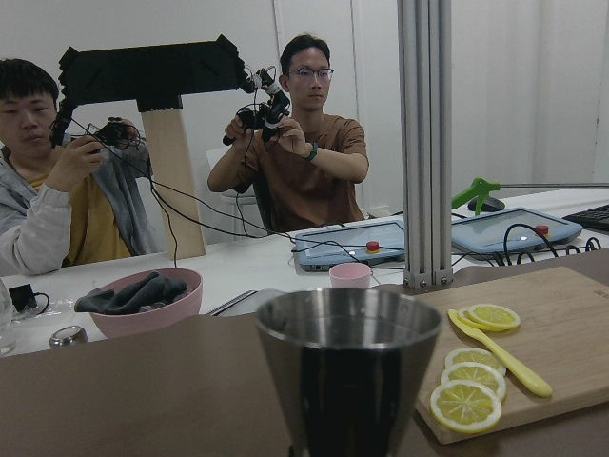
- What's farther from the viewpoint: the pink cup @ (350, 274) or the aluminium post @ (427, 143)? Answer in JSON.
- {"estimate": "pink cup"}
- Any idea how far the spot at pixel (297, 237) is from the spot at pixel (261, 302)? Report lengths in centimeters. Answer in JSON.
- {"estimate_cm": 40.6}
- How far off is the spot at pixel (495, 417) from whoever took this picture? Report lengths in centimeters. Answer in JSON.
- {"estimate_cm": 36.8}
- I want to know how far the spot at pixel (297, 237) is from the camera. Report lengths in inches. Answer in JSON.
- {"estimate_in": 47.3}
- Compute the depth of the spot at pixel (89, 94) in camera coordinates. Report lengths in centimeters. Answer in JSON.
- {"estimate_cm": 106.2}
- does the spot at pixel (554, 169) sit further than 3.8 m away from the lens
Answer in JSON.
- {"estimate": false}
